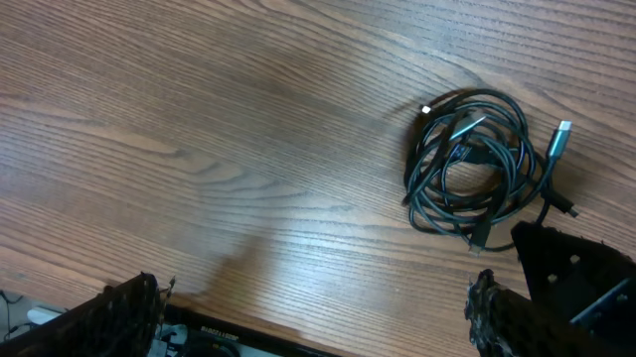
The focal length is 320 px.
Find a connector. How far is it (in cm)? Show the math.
Pixel: (561, 132)
Edge pixels: (553, 159), (565, 121)
Size in the image = sqrt((565 - 553)^2 + (159 - 121)^2) = 40 px
Actual size ≈ 3.6 cm
Depth = focal length * actual size / size in the image = 320 * 3.6 / 40 = 28.8 cm
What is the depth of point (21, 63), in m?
0.301
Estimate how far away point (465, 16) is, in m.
0.263
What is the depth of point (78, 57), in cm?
29.5
